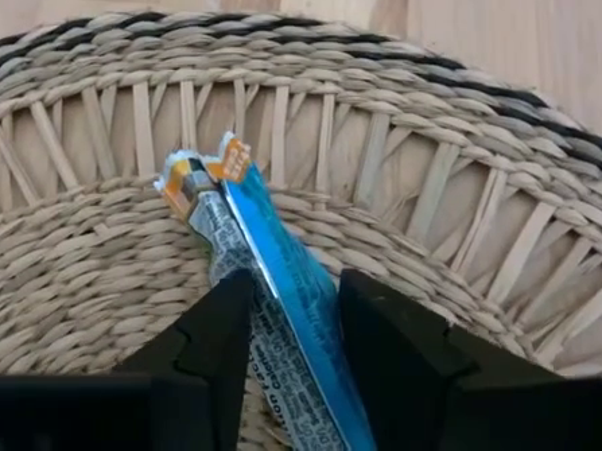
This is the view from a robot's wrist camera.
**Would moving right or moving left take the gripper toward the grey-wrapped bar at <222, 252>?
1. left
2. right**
1. left

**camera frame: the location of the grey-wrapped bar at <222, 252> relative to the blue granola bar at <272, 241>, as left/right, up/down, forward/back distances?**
left 0.013 metres / down 0.003 metres / forward 0.003 metres

